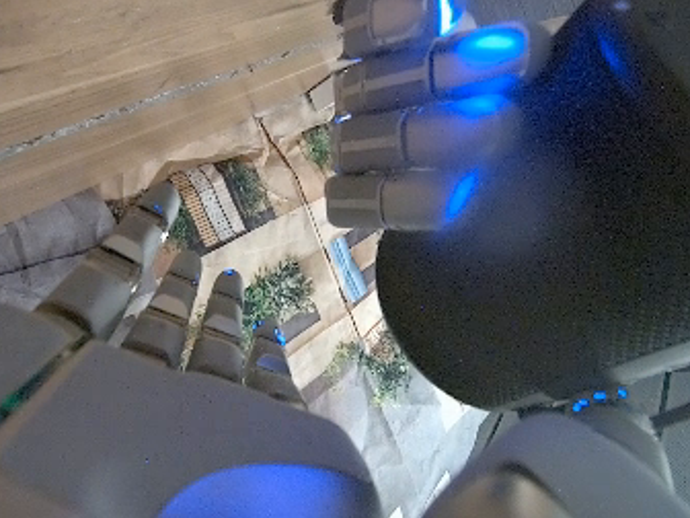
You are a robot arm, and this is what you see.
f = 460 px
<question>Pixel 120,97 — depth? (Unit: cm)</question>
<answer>32.9 cm</answer>
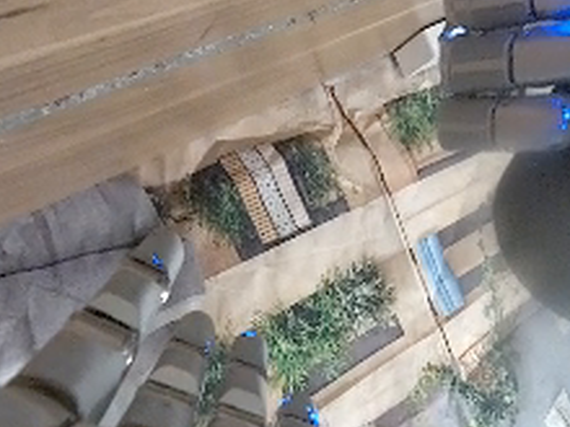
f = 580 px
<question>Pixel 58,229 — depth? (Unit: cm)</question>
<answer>63.7 cm</answer>
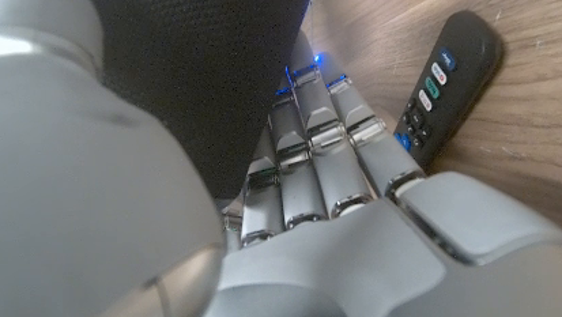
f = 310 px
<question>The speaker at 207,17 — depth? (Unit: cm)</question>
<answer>8.3 cm</answer>
